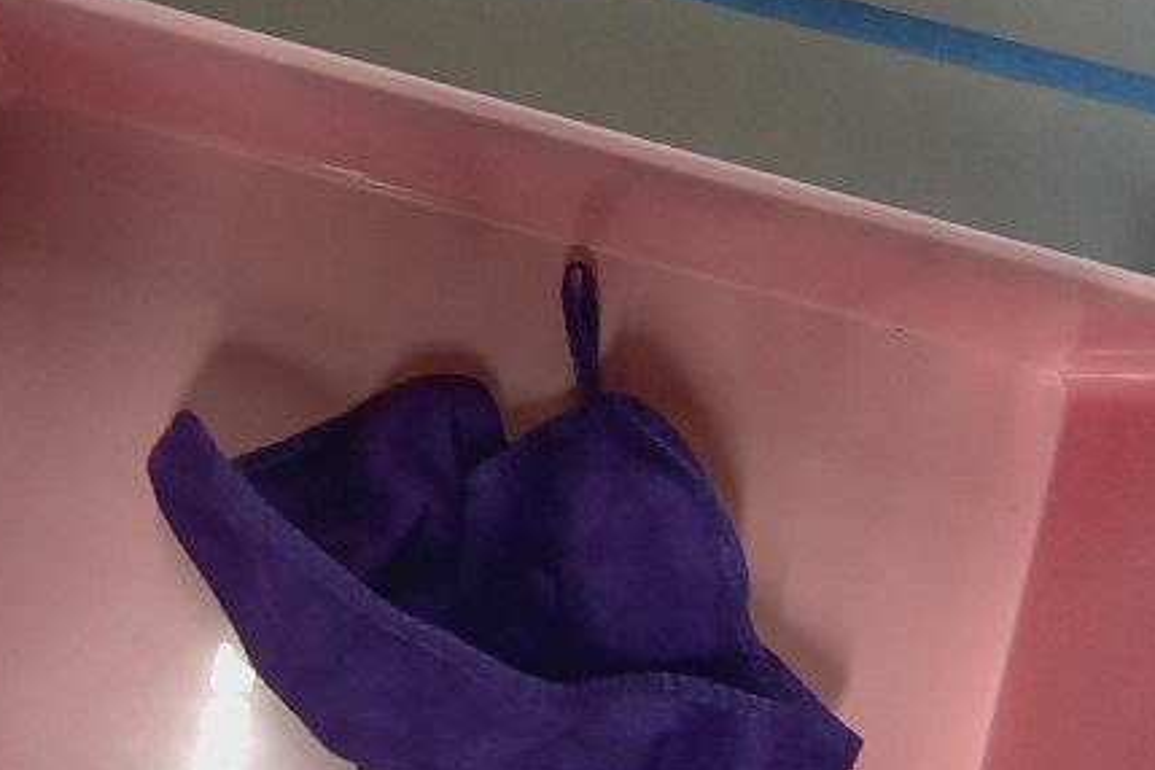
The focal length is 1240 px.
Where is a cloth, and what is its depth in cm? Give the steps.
Location: (504, 623)
Edge pixels: (327, 745), (737, 541)
Size in pixels = sqrt((737 - 327)**2 + (745 - 541)**2) = 458 px
Real size ~ 10.9 cm
Depth = focal length * real size / size in pixels = 1240 * 10.9 / 458 = 29.5 cm
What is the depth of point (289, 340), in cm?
32.7
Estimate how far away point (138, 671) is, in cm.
32.4
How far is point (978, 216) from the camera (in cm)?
34.9
